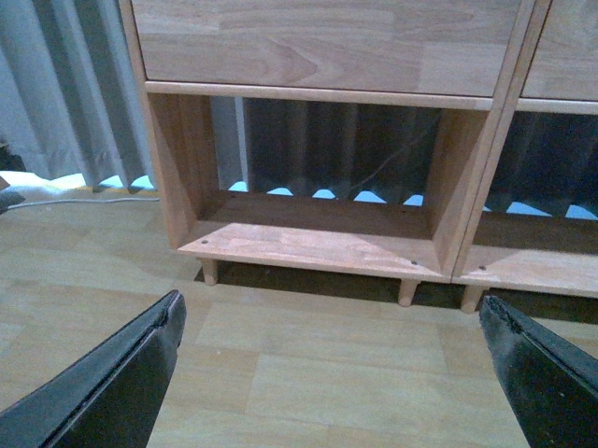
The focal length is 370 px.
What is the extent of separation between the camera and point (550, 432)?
77mm

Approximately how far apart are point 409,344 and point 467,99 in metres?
0.466

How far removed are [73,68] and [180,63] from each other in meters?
0.694

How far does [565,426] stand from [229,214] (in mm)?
887

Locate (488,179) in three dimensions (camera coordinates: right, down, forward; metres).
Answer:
(0.324, -0.084, 0.634)

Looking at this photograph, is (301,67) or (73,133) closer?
(301,67)

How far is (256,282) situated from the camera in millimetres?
878

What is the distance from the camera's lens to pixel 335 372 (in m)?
0.688

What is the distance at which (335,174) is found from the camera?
104.7 cm

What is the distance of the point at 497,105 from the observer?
0.548m

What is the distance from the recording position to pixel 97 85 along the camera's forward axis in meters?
1.032

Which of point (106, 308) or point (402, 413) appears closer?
point (402, 413)

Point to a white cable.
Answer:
(85, 201)

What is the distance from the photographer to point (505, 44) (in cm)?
51.2

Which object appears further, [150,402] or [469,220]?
[469,220]

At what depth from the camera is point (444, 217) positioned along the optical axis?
78.1 cm

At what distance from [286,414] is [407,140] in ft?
2.358

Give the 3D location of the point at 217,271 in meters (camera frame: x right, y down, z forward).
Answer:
(-0.195, 0.102, 0.895)

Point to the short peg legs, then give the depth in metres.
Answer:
[407, 291], 0.793 metres
